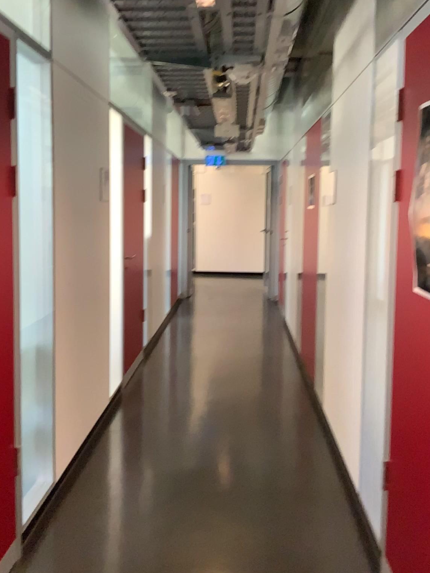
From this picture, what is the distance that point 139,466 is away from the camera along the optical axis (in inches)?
135

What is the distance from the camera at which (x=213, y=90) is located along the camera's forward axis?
4.43 metres

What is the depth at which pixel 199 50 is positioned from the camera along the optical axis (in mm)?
3206

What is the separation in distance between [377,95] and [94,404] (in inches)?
101

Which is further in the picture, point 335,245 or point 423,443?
point 335,245

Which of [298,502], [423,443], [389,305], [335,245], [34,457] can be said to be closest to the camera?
[423,443]

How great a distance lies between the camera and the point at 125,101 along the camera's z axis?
4.72 metres

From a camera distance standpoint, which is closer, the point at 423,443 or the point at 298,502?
the point at 423,443

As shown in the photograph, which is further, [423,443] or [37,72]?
[37,72]

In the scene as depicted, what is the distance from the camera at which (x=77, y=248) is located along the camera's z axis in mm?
3410

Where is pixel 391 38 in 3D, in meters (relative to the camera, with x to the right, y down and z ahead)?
(0.77, -1.07, 2.57)

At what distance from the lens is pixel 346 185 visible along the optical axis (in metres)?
3.28

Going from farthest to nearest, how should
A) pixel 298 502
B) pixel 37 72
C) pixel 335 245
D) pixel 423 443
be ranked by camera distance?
pixel 335 245
pixel 298 502
pixel 37 72
pixel 423 443

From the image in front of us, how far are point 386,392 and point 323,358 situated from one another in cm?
195

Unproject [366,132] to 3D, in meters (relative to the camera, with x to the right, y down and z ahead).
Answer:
(0.72, -0.73, 2.85)

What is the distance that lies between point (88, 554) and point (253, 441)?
4.78 feet

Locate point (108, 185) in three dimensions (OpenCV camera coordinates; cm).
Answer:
(-72, -68, 405)

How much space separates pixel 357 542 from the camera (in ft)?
8.88

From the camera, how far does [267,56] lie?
322 centimetres

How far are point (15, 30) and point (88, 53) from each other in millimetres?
1173

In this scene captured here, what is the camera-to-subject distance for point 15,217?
2.38 m

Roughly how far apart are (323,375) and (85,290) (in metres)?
1.75

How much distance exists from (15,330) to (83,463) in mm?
1306
